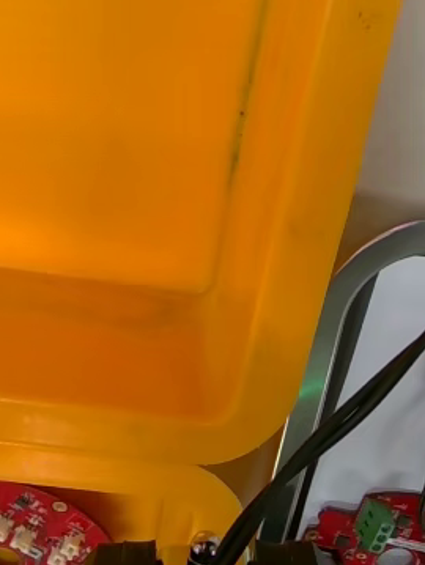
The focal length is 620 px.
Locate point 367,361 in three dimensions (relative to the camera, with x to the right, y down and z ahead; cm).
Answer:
(5.9, 3.0, 23.7)

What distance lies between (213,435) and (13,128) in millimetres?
114

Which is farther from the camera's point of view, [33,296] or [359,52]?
[33,296]

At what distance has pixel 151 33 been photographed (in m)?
0.185

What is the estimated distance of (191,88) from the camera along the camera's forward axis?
0.632 feet

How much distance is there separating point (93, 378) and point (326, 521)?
14.7 centimetres

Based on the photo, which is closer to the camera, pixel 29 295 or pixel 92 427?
pixel 92 427

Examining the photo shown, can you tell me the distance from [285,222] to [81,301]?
0.095 metres

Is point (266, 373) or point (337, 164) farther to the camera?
point (266, 373)

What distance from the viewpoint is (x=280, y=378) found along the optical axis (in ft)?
0.532

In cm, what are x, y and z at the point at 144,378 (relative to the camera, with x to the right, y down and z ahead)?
(-2.0, 2.8, 18.1)

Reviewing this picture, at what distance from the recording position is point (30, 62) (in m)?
0.187

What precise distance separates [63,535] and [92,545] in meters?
0.012

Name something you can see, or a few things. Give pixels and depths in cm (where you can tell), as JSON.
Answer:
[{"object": "black cable", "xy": [367, 398]}, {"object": "yellow bin", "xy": [82, 96], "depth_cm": 19.3}, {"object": "metal tray", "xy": [367, 269], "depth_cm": 19.1}]

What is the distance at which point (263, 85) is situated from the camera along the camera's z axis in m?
0.185

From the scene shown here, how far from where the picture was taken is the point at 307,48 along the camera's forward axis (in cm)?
13.1

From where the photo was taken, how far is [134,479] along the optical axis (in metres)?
0.177

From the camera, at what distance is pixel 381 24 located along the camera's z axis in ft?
0.407
